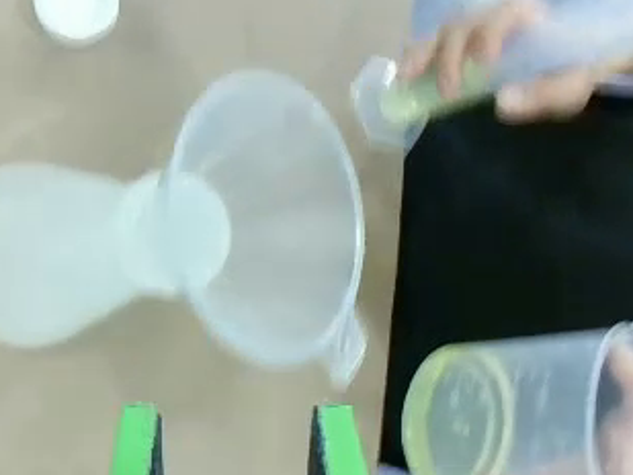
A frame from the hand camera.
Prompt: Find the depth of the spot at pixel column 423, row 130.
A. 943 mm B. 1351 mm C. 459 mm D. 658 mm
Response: D

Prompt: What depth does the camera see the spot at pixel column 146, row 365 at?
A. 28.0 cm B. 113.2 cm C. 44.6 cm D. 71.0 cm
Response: C

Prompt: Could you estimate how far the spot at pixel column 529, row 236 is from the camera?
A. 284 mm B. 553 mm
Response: B

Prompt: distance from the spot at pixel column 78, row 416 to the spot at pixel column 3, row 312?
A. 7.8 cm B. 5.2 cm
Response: A

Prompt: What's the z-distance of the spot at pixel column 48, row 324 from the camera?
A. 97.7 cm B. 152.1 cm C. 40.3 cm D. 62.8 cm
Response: C

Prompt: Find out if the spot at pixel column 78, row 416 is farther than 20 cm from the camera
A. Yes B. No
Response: A

